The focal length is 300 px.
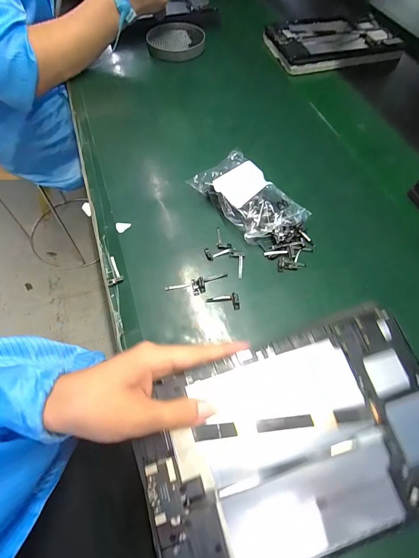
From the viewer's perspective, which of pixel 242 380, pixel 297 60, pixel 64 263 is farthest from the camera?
pixel 64 263

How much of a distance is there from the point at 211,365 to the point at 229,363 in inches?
0.63

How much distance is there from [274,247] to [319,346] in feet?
0.455

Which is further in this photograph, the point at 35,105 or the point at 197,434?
the point at 35,105

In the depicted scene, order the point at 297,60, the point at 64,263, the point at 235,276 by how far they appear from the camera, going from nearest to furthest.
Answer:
the point at 235,276
the point at 297,60
the point at 64,263

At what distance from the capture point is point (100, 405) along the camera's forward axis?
21.3cm

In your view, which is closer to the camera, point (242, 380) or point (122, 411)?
point (122, 411)

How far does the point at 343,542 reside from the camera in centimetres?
20.9

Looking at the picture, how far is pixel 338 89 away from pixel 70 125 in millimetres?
603

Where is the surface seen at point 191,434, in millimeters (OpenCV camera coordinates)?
(-14, 121, 232)

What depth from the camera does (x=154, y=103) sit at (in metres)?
0.608

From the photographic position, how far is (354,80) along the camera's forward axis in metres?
0.640

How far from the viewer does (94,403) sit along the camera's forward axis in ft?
0.700

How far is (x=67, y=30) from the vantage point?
52.6 centimetres

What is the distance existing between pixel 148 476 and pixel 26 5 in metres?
0.774

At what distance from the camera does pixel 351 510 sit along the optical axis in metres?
0.216

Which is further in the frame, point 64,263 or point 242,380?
point 64,263

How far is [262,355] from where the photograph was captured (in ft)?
0.841

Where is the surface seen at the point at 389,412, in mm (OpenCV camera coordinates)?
(147, 109, 244)

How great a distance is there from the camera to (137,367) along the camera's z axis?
225 mm

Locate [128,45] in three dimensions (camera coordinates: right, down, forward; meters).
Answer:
(-0.169, -0.488, 0.624)

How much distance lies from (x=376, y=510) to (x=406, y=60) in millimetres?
814

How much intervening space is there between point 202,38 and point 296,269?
0.531 metres
